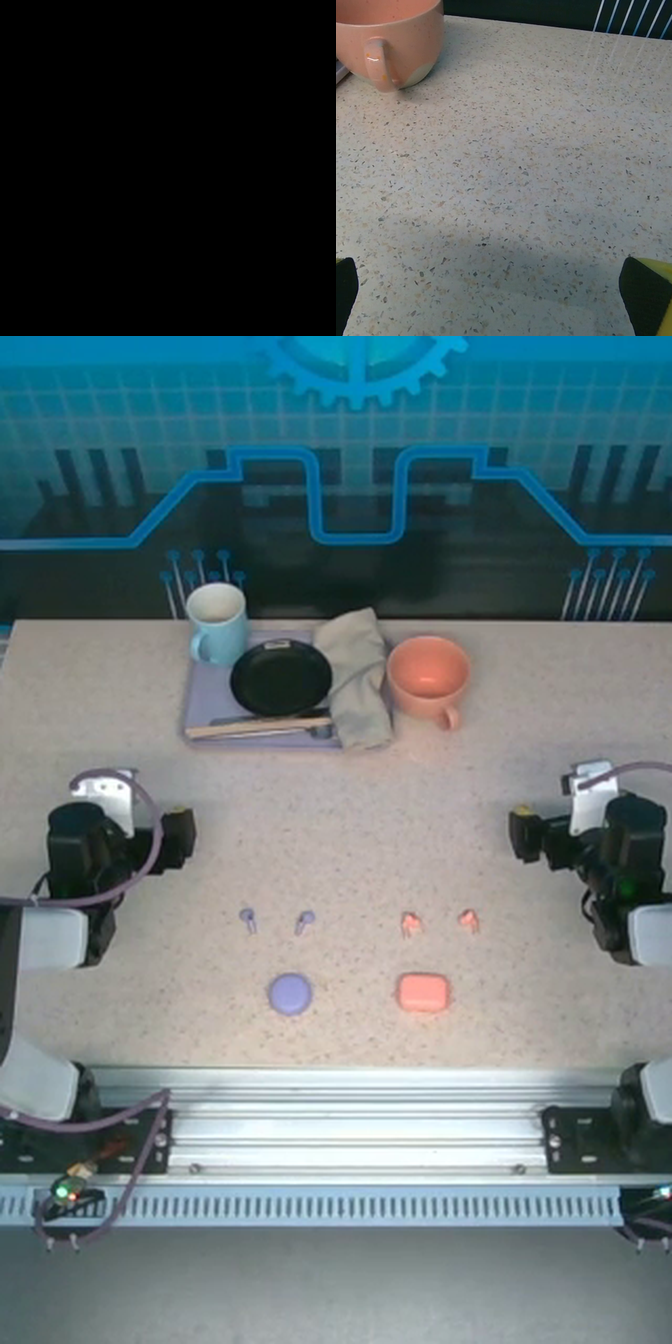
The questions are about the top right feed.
In its own frame, the gripper should go toward the pink mug seen at (378, 35) by eighty-seven millimetres left and seventy-three millimetres up.
In the pointing direction, the distance still to close between the jaws and the pink mug seen at (378, 35) is one hundred seventy-six millimetres.
